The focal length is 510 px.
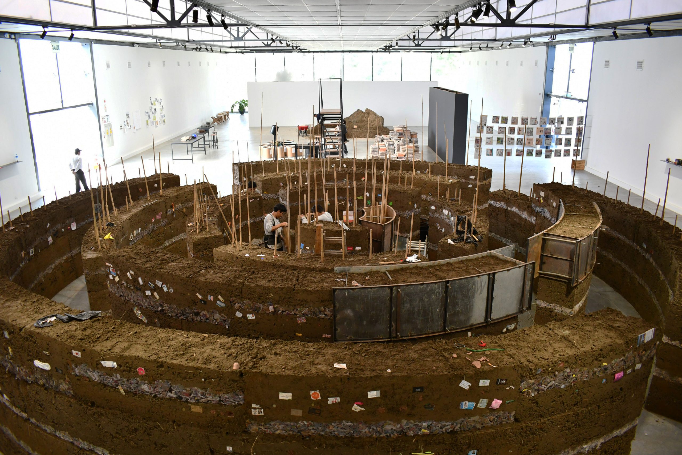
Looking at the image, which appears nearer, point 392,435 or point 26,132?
point 392,435

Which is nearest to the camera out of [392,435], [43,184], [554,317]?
[392,435]

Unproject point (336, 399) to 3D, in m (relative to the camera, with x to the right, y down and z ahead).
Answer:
(-0.04, 1.54, 4.61)

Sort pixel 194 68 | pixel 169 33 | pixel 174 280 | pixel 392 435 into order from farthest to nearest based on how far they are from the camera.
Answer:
pixel 194 68
pixel 169 33
pixel 174 280
pixel 392 435

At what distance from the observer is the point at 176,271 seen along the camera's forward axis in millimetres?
6734

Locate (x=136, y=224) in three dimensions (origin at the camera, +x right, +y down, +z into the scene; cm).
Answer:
(-403, -6, 1016)

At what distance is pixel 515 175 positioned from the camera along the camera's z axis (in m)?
19.5

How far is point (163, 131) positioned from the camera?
2630cm

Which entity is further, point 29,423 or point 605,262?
point 605,262

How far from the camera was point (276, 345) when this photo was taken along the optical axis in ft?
16.8

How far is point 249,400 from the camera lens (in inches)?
184

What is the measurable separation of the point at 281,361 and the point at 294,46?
80.6 feet

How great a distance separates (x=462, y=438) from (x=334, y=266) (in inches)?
122

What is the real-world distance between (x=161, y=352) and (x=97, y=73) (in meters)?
17.3

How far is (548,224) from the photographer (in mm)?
10500

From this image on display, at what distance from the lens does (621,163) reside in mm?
17156

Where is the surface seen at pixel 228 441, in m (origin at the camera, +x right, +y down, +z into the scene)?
(-1.06, 2.01, 4.84)

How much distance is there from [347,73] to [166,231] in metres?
27.1

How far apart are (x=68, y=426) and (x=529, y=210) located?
9489 mm

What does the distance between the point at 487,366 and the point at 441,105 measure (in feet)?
59.9

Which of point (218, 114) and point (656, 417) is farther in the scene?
point (218, 114)

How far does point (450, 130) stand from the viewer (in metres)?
19.6

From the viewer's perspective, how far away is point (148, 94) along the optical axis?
2403cm
